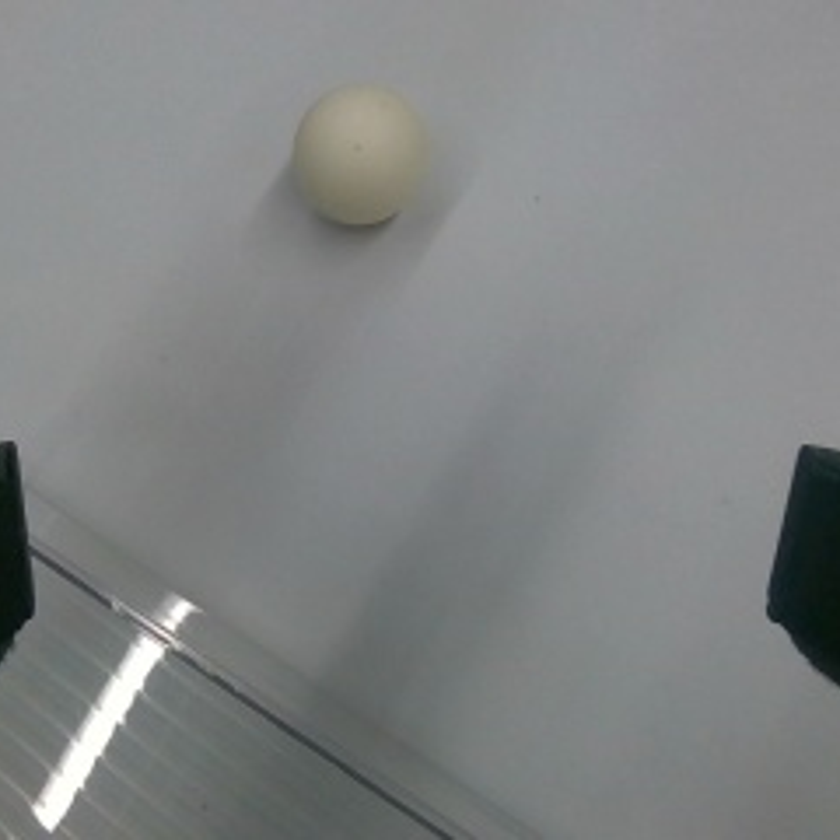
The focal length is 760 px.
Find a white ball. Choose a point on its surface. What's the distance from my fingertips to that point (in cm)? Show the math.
Where the fingertips would meet: pixel (397, 470), depth ≈ 11.4 cm
White ball: pixel (362, 152), depth ≈ 21.6 cm
Ahead = object depth - fingertip depth = 21.6 - 11.4 = 10.2 cm
Right of the fingertips ≈ -0.1 cm
Down from the fingertips ≈ -8.4 cm
Straight-line distance = √(ahead² + right² + down²) = √(10.2² + (-0.1)² + (-8.4)²) = 13.2 cm
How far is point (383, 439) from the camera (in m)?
0.229
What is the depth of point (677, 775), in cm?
19.2
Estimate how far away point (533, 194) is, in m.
0.240
